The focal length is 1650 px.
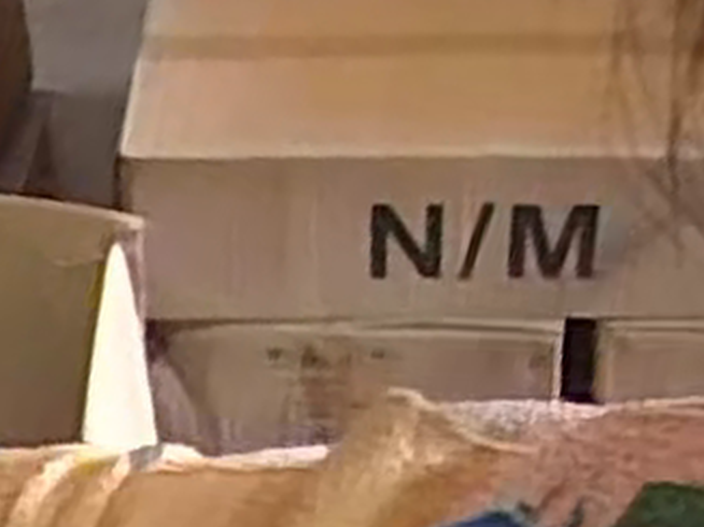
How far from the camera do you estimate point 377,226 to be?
1.554m

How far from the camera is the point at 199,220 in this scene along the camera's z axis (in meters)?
1.550

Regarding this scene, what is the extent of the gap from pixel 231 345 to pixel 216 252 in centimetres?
9.6

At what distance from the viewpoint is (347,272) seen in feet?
5.156

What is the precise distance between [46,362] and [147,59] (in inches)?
19.13

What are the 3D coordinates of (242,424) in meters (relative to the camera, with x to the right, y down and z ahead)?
(-0.112, 0.165, 1.671)

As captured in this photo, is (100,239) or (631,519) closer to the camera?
(631,519)

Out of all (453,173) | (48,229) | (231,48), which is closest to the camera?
(48,229)

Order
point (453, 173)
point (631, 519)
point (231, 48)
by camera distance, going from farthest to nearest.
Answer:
1. point (231, 48)
2. point (453, 173)
3. point (631, 519)

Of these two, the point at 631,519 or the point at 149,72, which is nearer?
the point at 631,519

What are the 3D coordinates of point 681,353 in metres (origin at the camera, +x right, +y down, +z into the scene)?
(0.322, 0.089, 1.619)

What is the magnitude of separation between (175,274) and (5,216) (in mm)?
354

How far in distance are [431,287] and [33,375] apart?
0.438m

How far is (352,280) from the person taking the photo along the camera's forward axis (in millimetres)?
1573

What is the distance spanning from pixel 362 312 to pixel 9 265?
1.489ft

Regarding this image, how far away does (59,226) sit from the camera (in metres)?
1.234

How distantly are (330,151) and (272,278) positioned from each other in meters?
0.134

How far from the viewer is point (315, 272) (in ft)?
5.157

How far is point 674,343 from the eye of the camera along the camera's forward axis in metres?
1.617

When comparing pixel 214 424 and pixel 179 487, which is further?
pixel 214 424

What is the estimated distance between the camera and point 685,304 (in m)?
1.595

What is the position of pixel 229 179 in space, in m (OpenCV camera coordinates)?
(-0.115, -0.079, 1.542)

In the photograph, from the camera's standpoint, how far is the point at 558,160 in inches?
62.03
